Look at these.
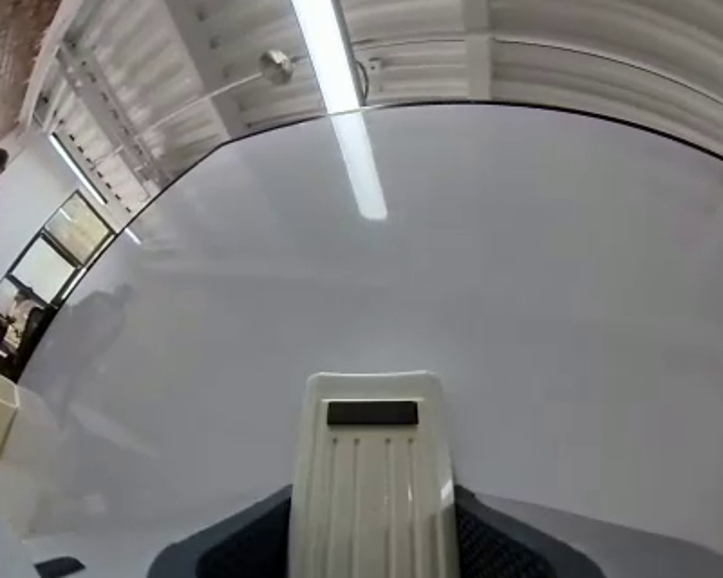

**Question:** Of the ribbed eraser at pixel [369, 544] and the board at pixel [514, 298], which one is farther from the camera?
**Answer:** board

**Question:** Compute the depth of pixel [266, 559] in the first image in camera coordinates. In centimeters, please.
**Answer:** 5.3

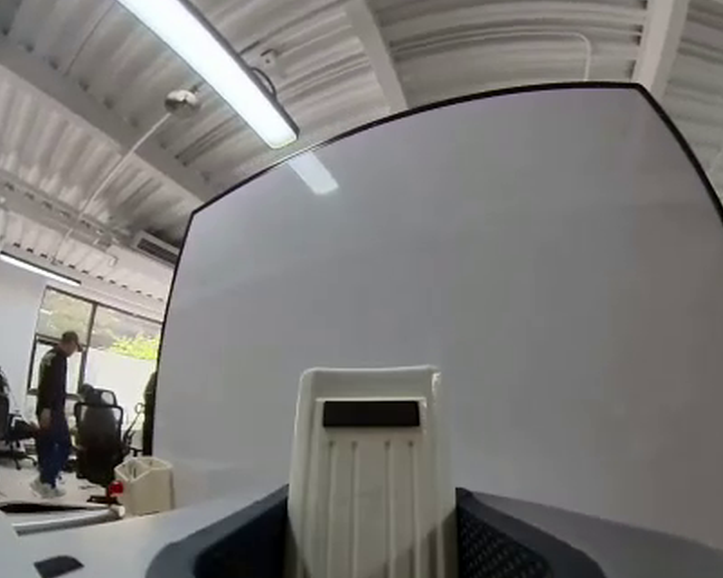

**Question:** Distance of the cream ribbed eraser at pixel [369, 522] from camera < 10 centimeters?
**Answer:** yep

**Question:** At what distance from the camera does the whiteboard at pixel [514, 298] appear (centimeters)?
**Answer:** 32.2

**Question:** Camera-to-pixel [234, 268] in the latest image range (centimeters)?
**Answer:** 58.8

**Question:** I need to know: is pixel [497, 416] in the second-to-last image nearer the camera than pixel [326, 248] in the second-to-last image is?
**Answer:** yep

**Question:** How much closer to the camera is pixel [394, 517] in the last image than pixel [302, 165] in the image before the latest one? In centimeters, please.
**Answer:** 29.3

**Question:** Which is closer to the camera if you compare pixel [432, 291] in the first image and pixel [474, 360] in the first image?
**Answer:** pixel [474, 360] in the first image

